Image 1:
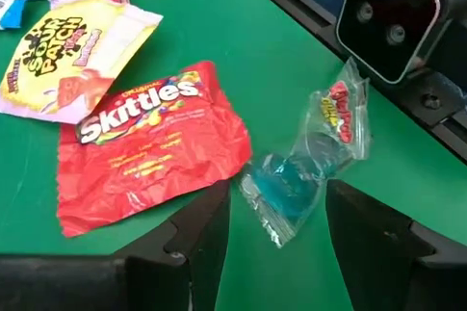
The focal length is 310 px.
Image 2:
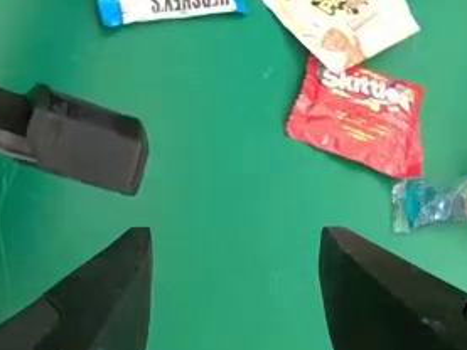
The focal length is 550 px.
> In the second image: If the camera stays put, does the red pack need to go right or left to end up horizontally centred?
left
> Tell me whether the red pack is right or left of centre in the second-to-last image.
left
